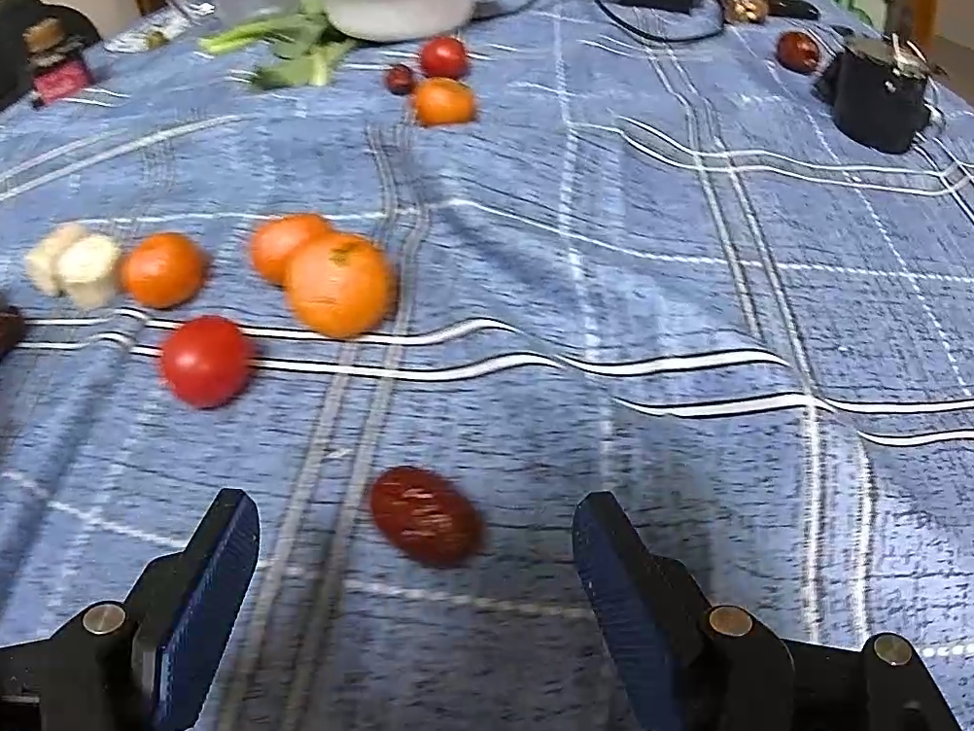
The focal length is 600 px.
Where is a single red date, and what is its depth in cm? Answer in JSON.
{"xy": [424, 516], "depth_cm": 14.1}
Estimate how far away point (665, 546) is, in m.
0.12
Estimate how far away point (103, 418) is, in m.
0.20
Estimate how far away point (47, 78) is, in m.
0.45
